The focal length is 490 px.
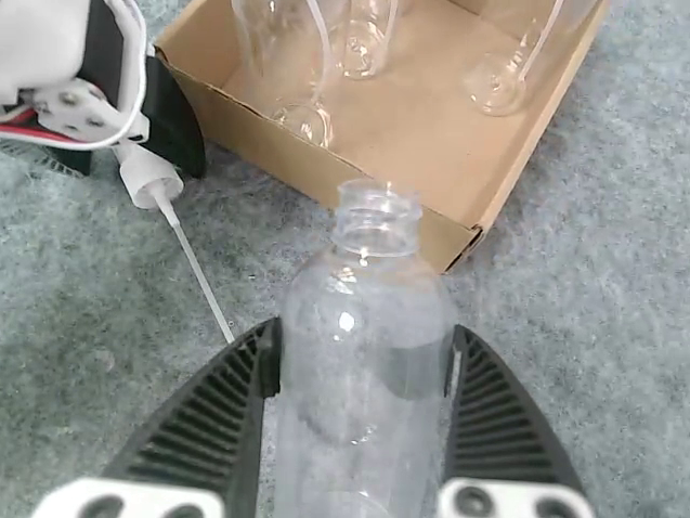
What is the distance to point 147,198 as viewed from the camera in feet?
0.743

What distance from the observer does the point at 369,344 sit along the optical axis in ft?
0.413

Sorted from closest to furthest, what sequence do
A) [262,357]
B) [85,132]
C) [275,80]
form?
[262,357]
[85,132]
[275,80]

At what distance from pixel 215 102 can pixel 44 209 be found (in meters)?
0.099

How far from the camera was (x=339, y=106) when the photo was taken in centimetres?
26.1

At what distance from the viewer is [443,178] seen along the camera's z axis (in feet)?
0.822

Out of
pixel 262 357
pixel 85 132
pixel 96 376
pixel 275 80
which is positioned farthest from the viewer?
pixel 275 80

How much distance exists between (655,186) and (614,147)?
1.15 inches

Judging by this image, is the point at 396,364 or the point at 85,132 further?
the point at 85,132

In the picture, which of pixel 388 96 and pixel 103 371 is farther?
pixel 388 96

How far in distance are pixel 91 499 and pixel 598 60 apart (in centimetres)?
31.5

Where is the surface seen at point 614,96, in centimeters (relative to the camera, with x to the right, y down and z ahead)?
(15.1, -9.1, 27.2)

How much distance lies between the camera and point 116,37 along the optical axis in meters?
0.157

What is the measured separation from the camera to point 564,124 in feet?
0.867

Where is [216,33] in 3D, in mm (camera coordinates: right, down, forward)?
(-59, -104, 228)

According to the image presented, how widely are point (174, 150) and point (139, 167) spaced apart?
0.081ft

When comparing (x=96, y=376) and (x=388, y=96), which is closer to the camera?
(x=96, y=376)

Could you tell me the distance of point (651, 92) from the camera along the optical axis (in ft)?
0.900

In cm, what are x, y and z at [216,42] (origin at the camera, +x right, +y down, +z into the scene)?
(-6.0, -10.1, 23.1)

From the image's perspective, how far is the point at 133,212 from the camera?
0.234m

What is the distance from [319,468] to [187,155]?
0.141 m

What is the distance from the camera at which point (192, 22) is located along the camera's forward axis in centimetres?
20.9

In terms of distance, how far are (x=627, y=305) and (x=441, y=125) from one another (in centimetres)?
12.9
